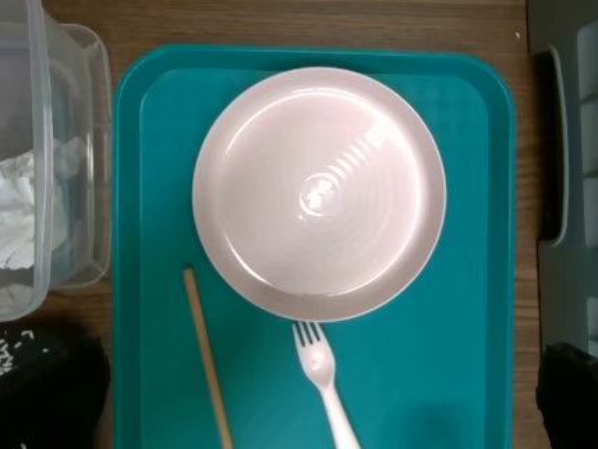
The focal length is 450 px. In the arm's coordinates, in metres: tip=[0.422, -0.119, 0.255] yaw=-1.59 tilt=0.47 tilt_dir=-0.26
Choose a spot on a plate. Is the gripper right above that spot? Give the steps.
Plate: pixel (321, 188)
Where the gripper would land: (282, 243)
Gap right in the picture ≈ 0.029 m
Gap up in the picture ≈ 0.043 m
Picture right, in the arm's axes = (cos(yaw), sin(yaw)) = (cos(-1.59), sin(-1.59)) = (-0.019, -1.000)
Picture up, in the arm's axes = (-sin(yaw), cos(yaw)) = (1.000, -0.019)
Move = gap right * picture right + gap up * picture up = 0.029 * (-0.019, -1.000) + 0.043 * (1.000, -0.019) = (0.042, -0.030) m
Target = tip + move = (0.422, -0.119) + (0.042, -0.030) = (0.464, -0.149) m
Distance to move = sqrt(0.042^2 + (-0.030)^2) = 0.052 m
Lined up (within 0.02 m)? 0.052 >= 0.02, so no
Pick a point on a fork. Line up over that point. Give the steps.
Fork: pixel (315, 352)
Where the gripper would land: (282, 243)
Gap right in the picture ≈ 0.027 m
Gap up in the picture ≈ -0.083 m
Picture right, in the arm's axes = (cos(yaw), sin(yaw)) = (cos(-1.59), sin(-1.59)) = (-0.019, -1.000)
Picture up, in the arm's axes = (-sin(yaw), cos(yaw)) = (1.000, -0.019)
Move = gap right * picture right + gap up * picture up = 0.027 * (-0.019, -1.000) + (-0.083) * (1.000, -0.019) = (-0.084, -0.025) m
Target = tip + move = (0.422, -0.119) + (-0.084, -0.025) = (0.338, -0.144) m
Distance to move = sqrt((-0.084)^2 + (-0.025)^2) = 0.088 m
Lined up already (within 0.02 m)? 0.088 >= 0.02, so no
